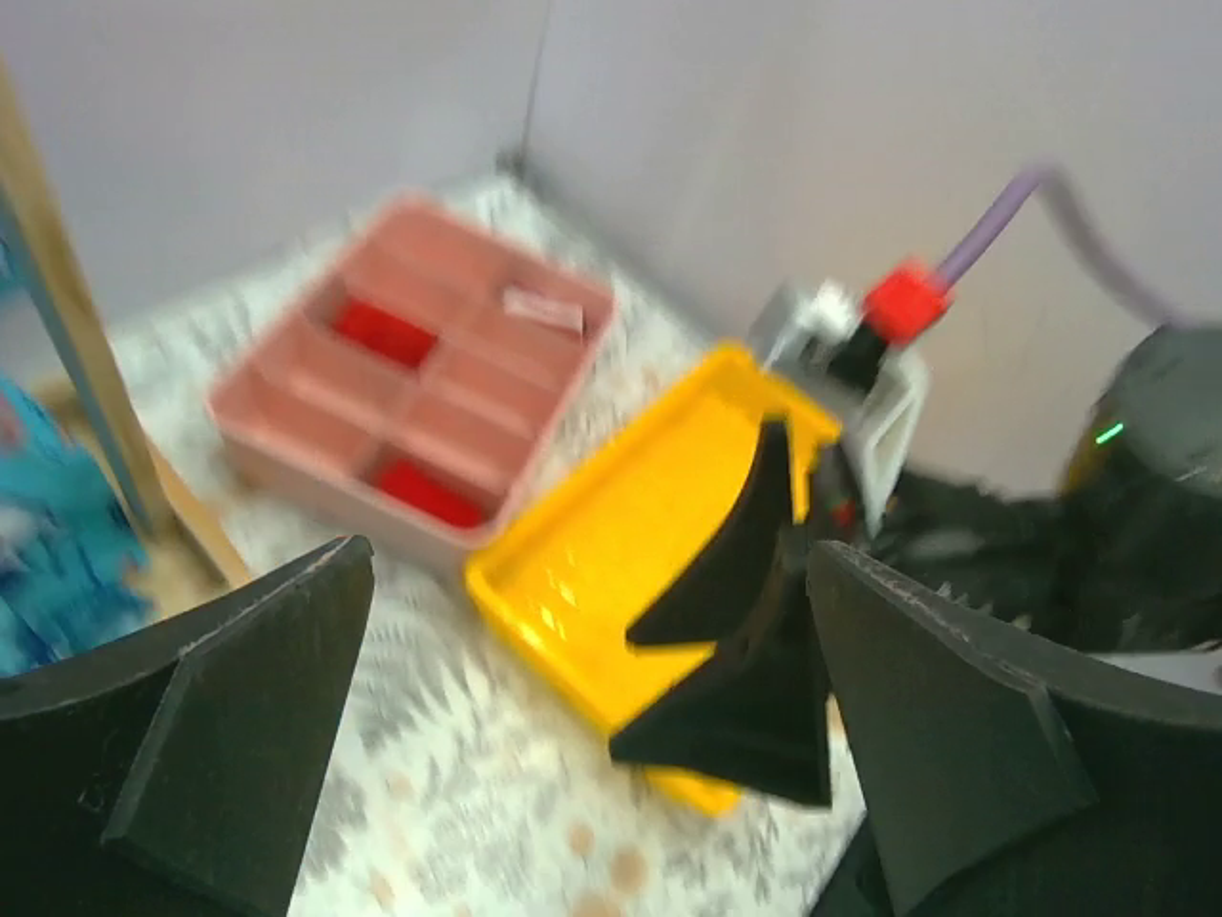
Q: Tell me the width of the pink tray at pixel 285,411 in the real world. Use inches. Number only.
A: 9.3
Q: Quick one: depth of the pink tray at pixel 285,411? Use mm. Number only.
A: 603
